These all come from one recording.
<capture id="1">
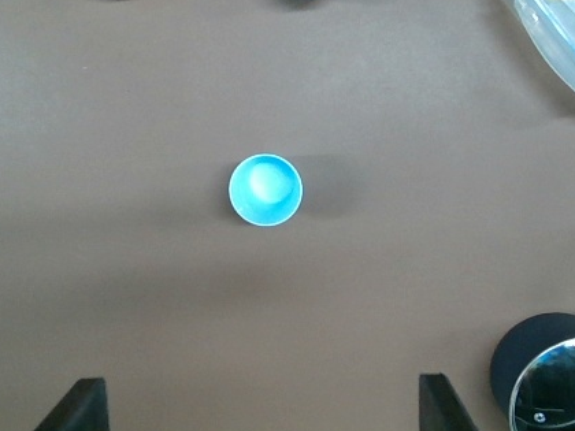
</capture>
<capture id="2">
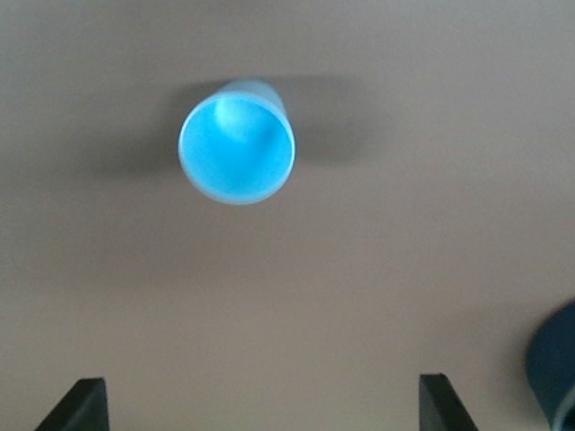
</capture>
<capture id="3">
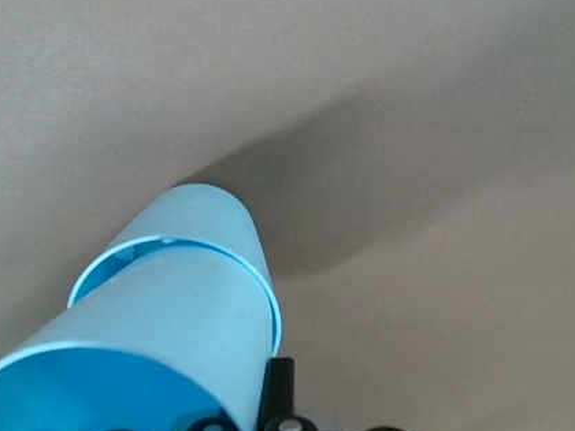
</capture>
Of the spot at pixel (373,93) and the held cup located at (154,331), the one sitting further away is the spot at pixel (373,93).
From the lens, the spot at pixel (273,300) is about 19.3 centimetres away.
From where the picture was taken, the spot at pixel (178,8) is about 22.3 centimetres away.
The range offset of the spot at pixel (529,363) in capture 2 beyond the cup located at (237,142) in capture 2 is 9.9 centimetres.
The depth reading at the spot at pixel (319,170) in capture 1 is 63.6 centimetres.
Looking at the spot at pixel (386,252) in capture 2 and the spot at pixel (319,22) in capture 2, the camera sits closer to the spot at pixel (319,22) in capture 2.
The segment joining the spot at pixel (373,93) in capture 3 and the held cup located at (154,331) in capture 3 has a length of 15.7 centimetres.
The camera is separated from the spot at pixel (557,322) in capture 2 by 50.0 centimetres.
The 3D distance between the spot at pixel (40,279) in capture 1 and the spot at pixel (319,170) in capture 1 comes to 37.9 centimetres.
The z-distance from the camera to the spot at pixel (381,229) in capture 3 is 26.6 centimetres.
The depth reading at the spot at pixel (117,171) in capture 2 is 45.1 centimetres.
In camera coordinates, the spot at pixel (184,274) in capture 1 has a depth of 66.9 centimetres.
